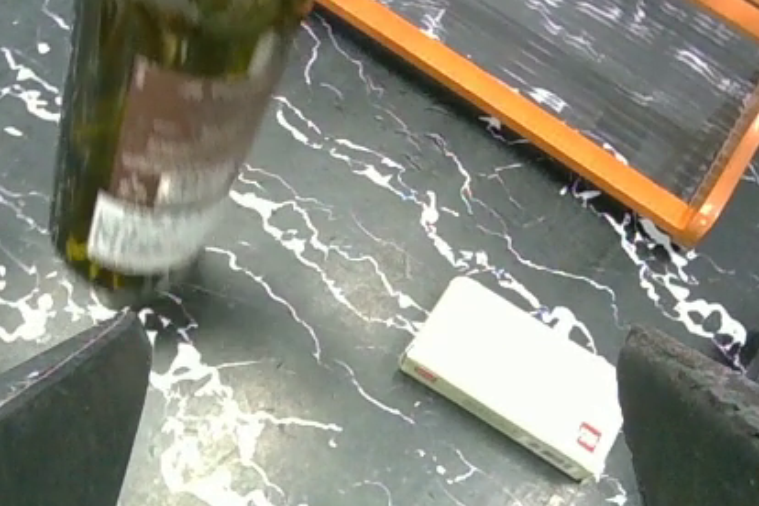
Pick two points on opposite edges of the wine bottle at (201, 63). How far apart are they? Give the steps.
Actual size ≈ 7.0 cm
Endpoints: (72, 49), (281, 72)
Size in pixels = √((281 − 72)² + (72 − 49)²) = 210 px
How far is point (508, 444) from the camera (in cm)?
42.5
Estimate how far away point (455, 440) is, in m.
0.422
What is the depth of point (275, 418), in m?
0.414
